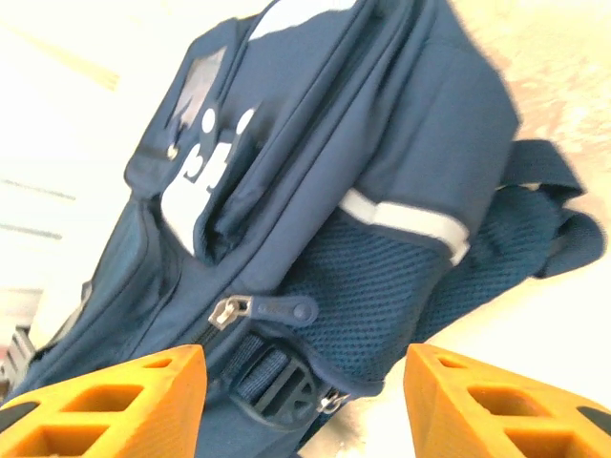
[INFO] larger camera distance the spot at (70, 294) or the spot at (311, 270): the spot at (70, 294)
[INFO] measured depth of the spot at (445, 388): 0.070 meters
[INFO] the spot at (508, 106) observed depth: 0.175 meters
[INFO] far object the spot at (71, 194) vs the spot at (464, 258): the spot at (71, 194)
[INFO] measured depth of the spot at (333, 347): 0.173 meters
